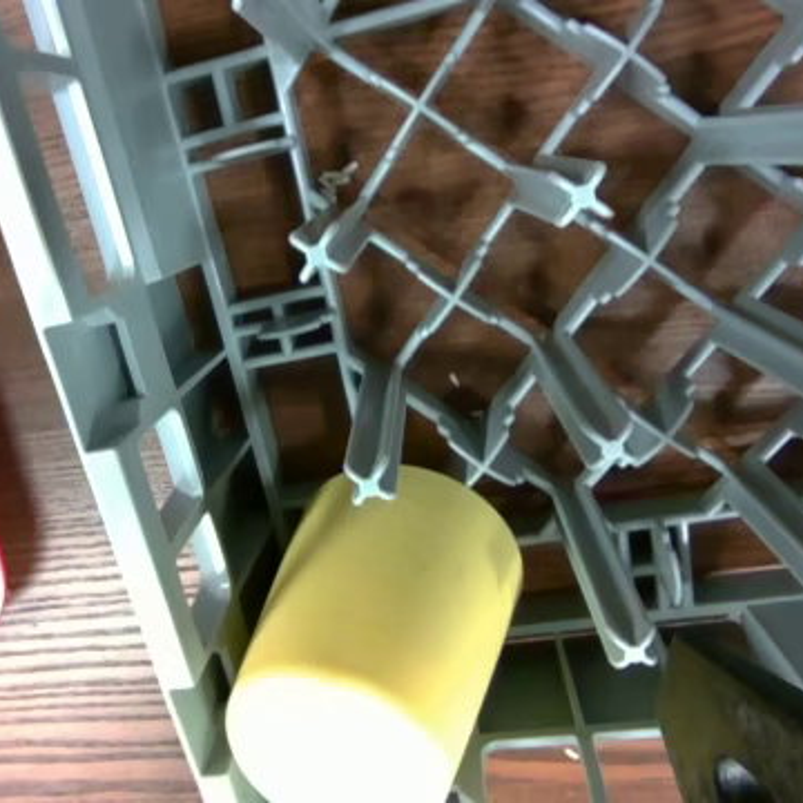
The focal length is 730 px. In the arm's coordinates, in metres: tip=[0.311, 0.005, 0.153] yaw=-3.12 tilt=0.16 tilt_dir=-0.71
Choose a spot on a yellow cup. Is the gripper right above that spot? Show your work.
Yellow cup: pixel (375, 636)
Spot straight below the gripper: (355, 433)
Offset right in the picture ≈ 0.007 m
Offset up in the picture ≈ -0.048 m
Picture right, in the arm's axes = (cos(yaw), sin(yaw)) = (cos(-3.12), sin(-3.12)) = (-1.000, -0.022)
Picture up, in the arm's axes = (-sin(yaw), cos(yaw)) = (0.022, -1.000)
Move = offset right × picture right + offset up × picture up = 0.007 × (-1.000, -0.022) + (-0.048) × (0.022, -1.000) = (-0.008, 0.048) m
New position = tip + move = (0.311, 0.005) + (-0.008, 0.048) = (0.303, 0.053) m
Distance to move = √((-0.008)² + 0.048²) = 0.049 m
Lined up (within 0.02 m)? 0.049 ≥ 0.02, so no
